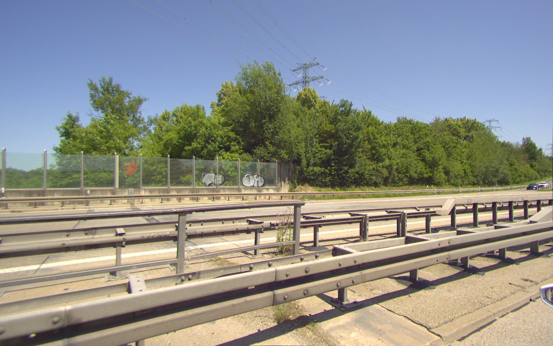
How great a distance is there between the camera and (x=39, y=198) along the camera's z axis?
17405 mm

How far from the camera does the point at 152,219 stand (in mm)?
11080

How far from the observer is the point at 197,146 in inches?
1029

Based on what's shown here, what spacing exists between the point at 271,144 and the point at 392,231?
2222 cm

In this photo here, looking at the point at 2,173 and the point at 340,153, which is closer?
the point at 2,173

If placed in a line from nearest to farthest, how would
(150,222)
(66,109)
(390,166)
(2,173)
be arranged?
(150,222), (2,173), (66,109), (390,166)

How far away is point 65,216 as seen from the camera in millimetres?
12406

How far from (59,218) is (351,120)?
3082 cm

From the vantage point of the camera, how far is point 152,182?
26.6 meters

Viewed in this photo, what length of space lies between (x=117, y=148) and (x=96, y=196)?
617 centimetres

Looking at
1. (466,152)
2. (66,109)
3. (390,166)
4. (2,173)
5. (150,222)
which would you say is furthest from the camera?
(466,152)

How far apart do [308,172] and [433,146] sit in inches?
1184

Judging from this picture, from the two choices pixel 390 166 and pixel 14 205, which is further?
pixel 390 166

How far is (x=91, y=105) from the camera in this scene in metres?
40.6

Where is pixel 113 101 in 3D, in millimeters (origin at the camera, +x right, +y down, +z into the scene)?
(-22081, -9371, 37824)

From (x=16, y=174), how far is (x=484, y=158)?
84.7 metres

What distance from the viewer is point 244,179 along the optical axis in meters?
26.0

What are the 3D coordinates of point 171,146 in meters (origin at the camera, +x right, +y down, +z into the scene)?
(-10.63, -2.78, 28.22)

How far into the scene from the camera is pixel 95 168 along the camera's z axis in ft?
65.8

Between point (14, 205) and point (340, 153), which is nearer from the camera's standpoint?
point (14, 205)

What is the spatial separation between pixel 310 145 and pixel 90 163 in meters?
23.0

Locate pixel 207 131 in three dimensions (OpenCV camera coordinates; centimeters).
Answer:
(-681, -404, 2710)

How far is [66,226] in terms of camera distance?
30.6 ft
